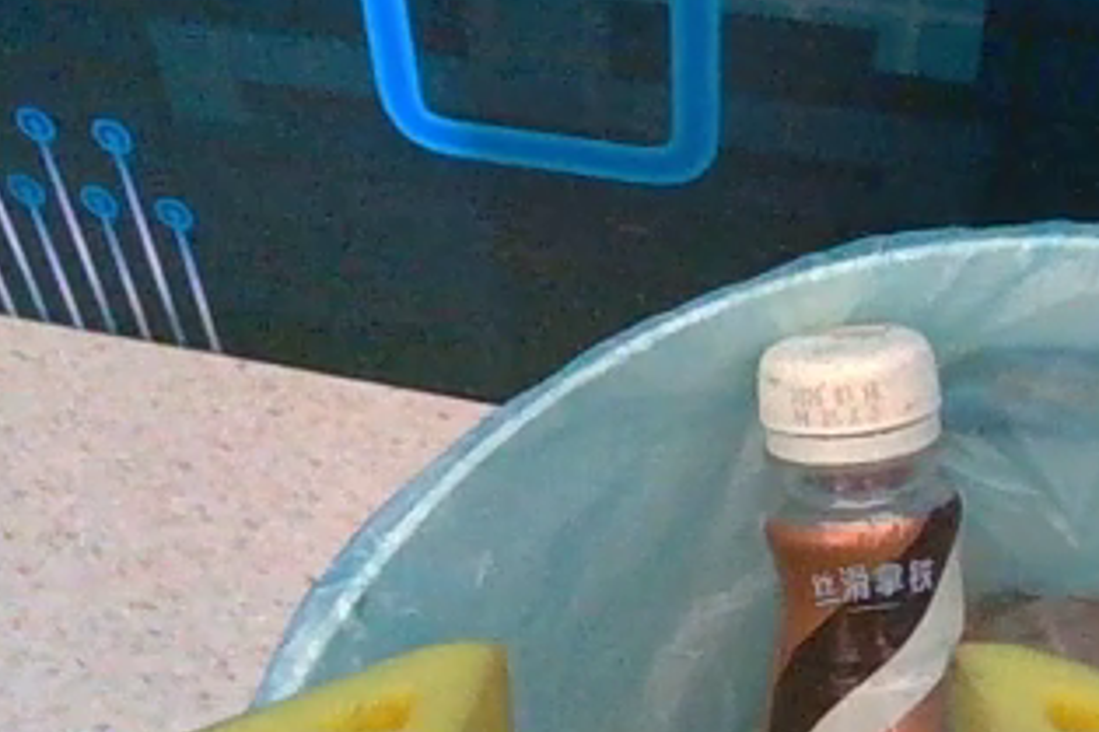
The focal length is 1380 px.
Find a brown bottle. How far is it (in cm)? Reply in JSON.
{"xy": [862, 537], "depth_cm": 22.2}
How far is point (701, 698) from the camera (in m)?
0.283
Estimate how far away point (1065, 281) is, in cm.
26.5
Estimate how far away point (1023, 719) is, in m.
0.078
